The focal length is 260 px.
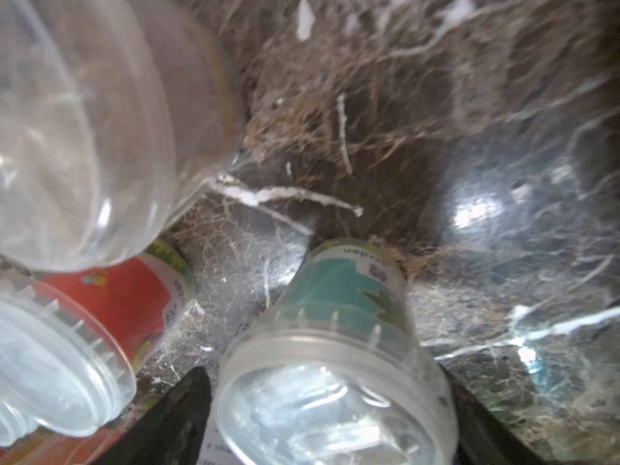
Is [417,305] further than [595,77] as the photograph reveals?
Yes

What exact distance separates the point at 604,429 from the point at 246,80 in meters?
0.226

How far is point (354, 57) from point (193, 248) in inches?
4.48

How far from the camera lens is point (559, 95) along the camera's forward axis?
77 mm

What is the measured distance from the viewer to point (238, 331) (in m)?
0.163

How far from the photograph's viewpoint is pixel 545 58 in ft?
0.247

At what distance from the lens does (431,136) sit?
0.092 m

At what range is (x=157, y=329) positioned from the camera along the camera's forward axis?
4.82 inches

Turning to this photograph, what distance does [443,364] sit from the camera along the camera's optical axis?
5.27 inches

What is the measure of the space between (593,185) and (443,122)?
5.4cm

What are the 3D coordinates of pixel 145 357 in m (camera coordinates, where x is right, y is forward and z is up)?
(-0.071, 0.114, -0.050)

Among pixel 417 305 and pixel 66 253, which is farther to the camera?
pixel 417 305

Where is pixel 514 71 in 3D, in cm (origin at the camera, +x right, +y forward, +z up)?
(6.4, 7.9, 4.7)

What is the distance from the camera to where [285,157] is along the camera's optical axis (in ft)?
0.359

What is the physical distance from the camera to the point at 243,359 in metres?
0.071

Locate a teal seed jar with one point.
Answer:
[344,290]

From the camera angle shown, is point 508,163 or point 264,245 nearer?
point 508,163

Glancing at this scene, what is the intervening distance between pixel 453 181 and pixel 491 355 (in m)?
0.086
